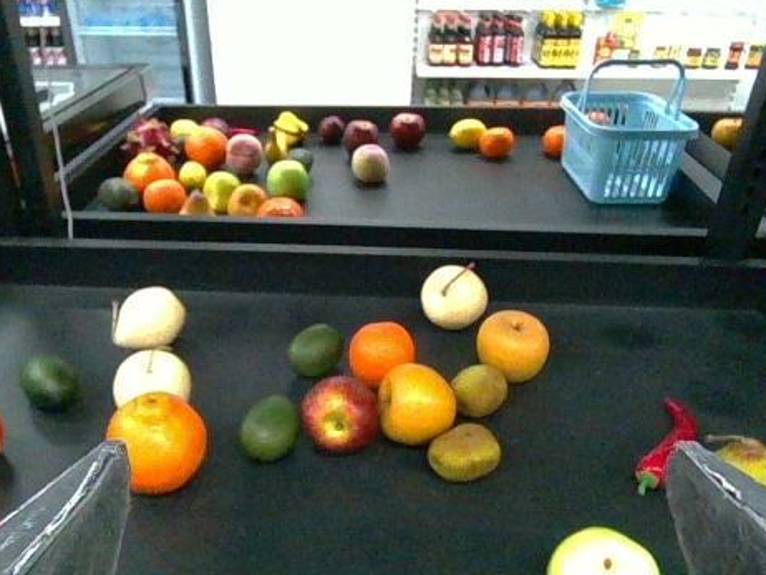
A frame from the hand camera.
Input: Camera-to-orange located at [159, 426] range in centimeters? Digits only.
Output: 62.4
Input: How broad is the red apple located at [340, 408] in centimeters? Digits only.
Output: 7.9
